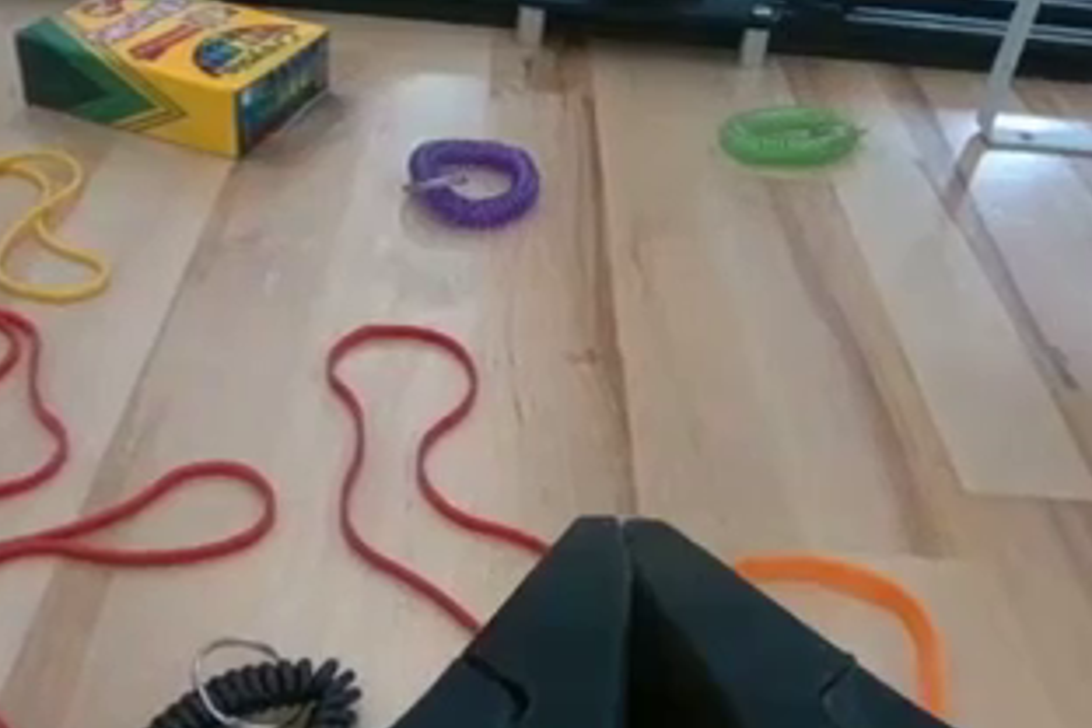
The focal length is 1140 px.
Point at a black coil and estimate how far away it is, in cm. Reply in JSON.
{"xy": [271, 687], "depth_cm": 23.3}
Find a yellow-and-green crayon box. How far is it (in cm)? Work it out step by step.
Pixel: (169, 64)
Opposite edges: (19, 32), (312, 99)
Apparent size = sqrt((312 - 19)^2 + (99 - 32)^2) = 301 px
Actual size ≈ 11.2 cm
Depth = focal length * actual size / apparent size = 1140 * 11.2 / 301 = 42.4 cm
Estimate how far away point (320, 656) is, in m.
0.250
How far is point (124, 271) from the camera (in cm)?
35.9
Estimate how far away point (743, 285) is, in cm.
38.8
